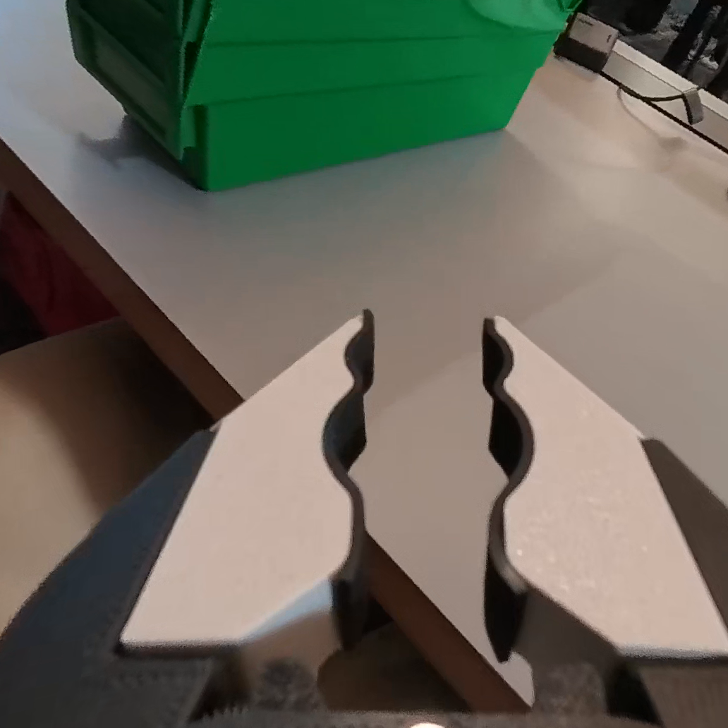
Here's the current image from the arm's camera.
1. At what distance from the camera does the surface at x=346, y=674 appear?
0.200 meters.
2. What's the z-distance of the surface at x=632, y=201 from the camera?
0.416 meters.
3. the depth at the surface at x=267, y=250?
0.284 meters.
